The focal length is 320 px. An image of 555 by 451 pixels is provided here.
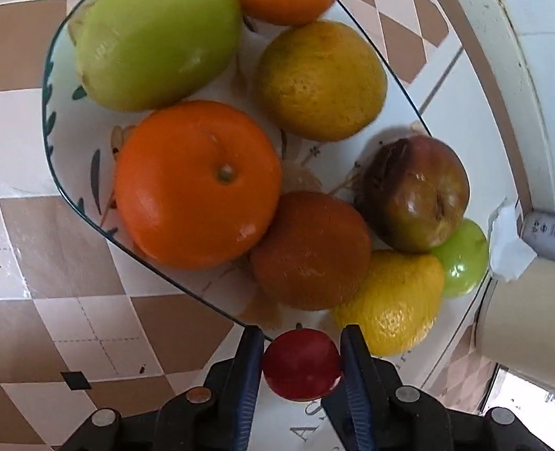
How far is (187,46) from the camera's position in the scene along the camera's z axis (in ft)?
0.280

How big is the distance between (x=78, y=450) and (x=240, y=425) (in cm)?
4.3

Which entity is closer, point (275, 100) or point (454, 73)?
point (275, 100)

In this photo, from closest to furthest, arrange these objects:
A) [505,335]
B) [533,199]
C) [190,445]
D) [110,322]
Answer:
1. [190,445]
2. [110,322]
3. [505,335]
4. [533,199]

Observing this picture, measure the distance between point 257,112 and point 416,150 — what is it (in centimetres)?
8.2

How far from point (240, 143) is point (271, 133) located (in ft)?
0.198

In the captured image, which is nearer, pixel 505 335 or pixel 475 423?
pixel 475 423

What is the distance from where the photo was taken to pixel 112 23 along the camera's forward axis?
0.073 m

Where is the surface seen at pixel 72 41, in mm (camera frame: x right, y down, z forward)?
(-79, -72, 89)

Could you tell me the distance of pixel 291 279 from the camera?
0.406 feet

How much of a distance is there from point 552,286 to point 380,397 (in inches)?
13.52

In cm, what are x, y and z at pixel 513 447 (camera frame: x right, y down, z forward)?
(5.2, 4.9, 4.3)

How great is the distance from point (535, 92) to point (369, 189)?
0.283 meters

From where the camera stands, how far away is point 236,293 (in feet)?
0.508

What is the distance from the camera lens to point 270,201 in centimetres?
11.2

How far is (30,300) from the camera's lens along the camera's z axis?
117mm

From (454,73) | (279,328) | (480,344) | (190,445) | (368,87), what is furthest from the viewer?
(480,344)

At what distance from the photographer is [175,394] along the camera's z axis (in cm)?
16.1

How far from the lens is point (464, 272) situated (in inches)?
6.80

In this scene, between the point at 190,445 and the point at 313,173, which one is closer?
the point at 190,445

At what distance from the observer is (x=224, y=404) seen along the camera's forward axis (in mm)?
75

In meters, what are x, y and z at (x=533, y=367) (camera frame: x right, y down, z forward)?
(0.307, 0.166, 0.264)

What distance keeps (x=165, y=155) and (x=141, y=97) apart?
23 millimetres
